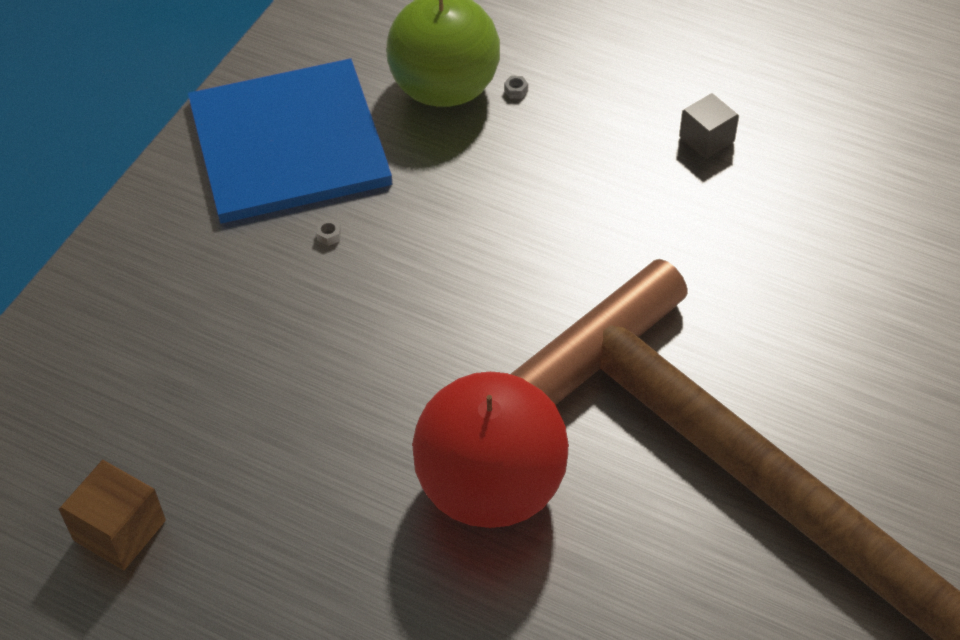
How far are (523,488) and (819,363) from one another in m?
0.195

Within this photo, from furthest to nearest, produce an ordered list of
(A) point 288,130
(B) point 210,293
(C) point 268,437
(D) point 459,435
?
1. (A) point 288,130
2. (B) point 210,293
3. (C) point 268,437
4. (D) point 459,435

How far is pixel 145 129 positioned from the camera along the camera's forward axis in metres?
1.946

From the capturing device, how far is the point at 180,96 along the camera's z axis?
6.499ft

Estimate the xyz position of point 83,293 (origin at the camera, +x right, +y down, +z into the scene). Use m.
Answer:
(-0.218, -0.015, 0.847)

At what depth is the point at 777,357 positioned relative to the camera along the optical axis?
2.666ft

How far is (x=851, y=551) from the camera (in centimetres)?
71.9

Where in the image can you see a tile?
(288, 140)

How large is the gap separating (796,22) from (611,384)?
0.304 m

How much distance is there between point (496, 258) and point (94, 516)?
26.5cm

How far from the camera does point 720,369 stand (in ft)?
2.653

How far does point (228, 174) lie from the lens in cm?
88.7

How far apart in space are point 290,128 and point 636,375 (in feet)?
0.886

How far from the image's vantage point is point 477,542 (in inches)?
29.50

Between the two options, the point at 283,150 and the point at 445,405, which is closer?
the point at 445,405

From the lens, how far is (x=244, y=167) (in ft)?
2.921

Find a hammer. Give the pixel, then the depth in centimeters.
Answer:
(735, 443), 75.2 centimeters

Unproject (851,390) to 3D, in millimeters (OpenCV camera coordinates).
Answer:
(193, 37, 799)

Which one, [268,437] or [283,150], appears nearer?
[268,437]
